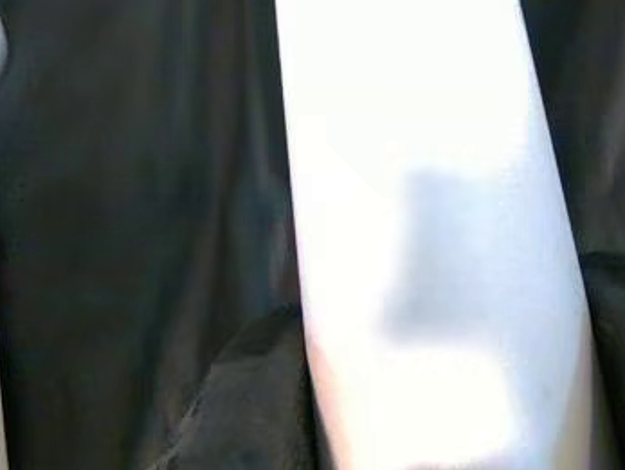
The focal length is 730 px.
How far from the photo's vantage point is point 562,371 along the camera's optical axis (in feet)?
0.240

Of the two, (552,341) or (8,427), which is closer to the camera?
(552,341)

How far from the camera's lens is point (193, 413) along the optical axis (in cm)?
7.4

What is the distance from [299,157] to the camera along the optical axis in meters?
0.092

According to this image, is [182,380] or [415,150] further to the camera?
[182,380]

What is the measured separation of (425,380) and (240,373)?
0.019 m

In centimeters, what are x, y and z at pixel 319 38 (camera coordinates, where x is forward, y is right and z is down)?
(9.5, 0.1, -2.6)

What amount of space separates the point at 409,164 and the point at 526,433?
1.25 inches

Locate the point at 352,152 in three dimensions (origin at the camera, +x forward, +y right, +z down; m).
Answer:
(0.086, 0.005, -0.010)

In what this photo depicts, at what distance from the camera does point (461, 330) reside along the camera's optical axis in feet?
0.242

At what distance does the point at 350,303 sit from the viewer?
0.079m

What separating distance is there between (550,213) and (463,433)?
2.8 centimetres

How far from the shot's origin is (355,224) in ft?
0.271

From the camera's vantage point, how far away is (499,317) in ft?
0.243

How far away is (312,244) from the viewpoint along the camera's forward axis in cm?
8.6

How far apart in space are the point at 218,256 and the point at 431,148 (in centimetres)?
17.4

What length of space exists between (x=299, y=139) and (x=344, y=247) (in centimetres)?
1.8

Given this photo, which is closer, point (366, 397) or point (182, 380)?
point (366, 397)

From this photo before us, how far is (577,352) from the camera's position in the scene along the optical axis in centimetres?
7.5

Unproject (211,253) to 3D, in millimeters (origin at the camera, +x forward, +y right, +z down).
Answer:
(252, -34, 6)
